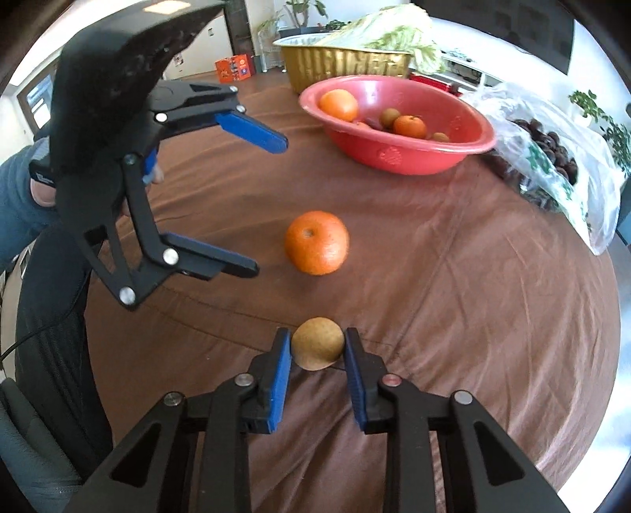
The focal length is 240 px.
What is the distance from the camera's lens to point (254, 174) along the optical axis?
0.701 feet

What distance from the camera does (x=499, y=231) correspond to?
164 mm

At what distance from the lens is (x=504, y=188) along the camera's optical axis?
0.629 ft

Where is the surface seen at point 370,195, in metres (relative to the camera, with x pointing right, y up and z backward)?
(0.044, 0.064, -0.188)

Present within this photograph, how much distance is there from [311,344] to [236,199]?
14.9 centimetres

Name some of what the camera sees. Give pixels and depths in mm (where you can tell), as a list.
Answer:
- gold basket (347, 63)
- small brown kiwi-like fruit (318, 349): 108 mm
- red bowl (469, 146): 134 mm
- orange (316, 242): 133 mm
- clear plastic bag (552, 158)

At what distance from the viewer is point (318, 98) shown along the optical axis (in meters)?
0.199

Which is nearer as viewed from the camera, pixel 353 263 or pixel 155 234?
pixel 155 234

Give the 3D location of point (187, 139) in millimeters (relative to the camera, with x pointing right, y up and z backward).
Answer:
(-194, 202, -285)

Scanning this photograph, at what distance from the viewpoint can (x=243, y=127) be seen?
14.5 cm

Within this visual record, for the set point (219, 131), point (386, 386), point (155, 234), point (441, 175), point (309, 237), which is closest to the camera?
point (386, 386)

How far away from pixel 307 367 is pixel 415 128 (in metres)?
0.249

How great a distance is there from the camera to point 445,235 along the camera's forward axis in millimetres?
164

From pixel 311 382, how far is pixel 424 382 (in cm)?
6.3

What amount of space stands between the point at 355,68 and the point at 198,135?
9.67 inches

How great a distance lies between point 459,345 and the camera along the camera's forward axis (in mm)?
124

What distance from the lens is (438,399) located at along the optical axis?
6.8 centimetres

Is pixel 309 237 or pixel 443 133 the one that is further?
pixel 443 133
